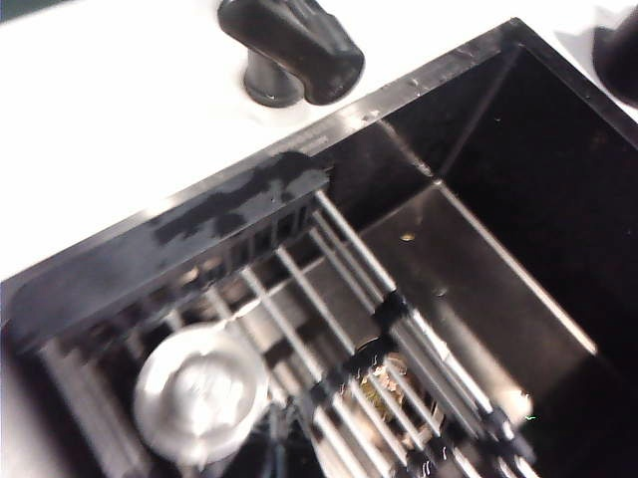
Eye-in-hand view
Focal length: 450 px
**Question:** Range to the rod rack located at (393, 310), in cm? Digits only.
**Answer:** 31.1

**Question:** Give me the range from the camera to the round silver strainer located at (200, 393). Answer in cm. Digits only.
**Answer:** 30.1

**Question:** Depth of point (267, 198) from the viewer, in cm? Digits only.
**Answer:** 30.4

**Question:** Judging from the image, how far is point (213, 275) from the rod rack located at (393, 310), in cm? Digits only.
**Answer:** 13.2

